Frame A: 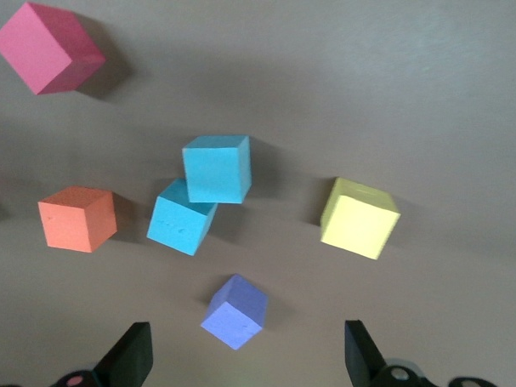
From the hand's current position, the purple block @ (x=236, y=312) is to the left.
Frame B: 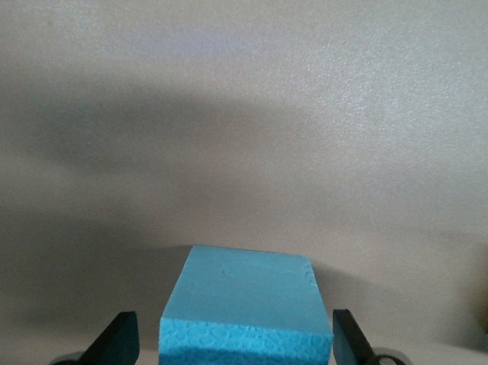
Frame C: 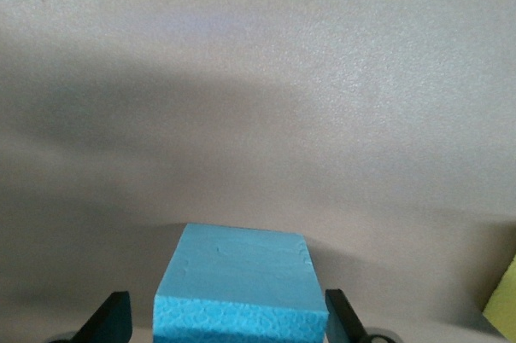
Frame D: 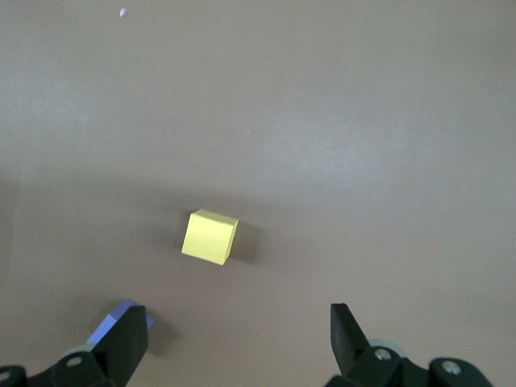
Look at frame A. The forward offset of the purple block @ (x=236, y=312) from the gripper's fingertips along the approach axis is 9 in.
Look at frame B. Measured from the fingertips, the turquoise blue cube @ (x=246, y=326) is 2 in away.
